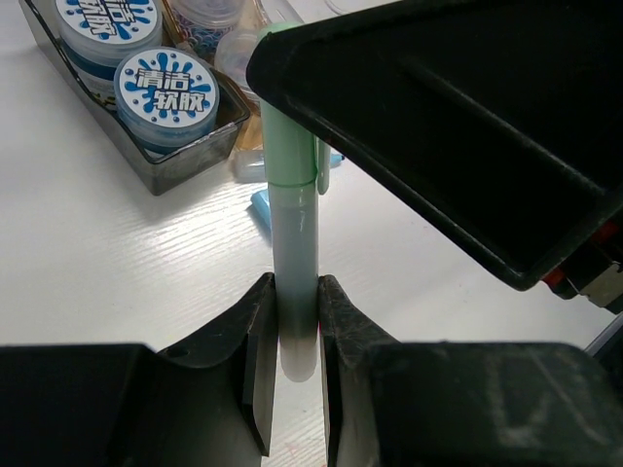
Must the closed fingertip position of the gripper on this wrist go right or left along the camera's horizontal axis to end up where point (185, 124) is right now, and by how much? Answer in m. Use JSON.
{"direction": "left", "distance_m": 0.075}

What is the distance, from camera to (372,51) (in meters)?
0.080

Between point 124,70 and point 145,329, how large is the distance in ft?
0.551

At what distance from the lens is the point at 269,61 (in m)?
0.084

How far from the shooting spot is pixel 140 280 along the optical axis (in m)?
0.268

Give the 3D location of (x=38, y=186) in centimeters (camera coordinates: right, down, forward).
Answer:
(-19.1, -3.7, 26.2)

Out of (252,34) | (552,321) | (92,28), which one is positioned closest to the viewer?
(92,28)

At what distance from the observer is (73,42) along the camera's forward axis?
0.234 m

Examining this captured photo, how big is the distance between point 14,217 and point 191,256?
116 millimetres

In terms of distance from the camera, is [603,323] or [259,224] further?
[603,323]

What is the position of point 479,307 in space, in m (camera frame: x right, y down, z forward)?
(0.161, 0.067, 0.370)

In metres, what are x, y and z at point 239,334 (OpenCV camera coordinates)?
(-0.017, 0.022, 0.087)

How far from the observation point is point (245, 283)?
29.4cm

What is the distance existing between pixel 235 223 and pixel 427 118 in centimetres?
24.3

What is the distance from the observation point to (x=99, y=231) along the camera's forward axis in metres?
0.268

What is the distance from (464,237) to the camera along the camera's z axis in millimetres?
80

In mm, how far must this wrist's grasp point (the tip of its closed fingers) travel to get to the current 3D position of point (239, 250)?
160

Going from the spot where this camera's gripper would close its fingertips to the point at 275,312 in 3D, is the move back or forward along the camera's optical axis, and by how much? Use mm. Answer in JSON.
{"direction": "back", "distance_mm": 48}

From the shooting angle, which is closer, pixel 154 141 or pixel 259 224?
pixel 154 141

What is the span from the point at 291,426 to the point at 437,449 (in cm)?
27.2

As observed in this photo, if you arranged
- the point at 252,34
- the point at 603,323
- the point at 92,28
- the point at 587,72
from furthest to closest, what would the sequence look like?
the point at 603,323 > the point at 252,34 > the point at 92,28 > the point at 587,72

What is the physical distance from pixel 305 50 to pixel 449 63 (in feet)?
0.100

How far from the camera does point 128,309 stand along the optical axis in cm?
26.0

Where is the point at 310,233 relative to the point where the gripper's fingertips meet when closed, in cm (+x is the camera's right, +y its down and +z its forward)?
(0.5, -1.8, -3.6)

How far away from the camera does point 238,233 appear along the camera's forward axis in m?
0.304

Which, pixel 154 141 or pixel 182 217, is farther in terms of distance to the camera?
pixel 182 217

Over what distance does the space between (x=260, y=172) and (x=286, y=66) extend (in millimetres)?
240
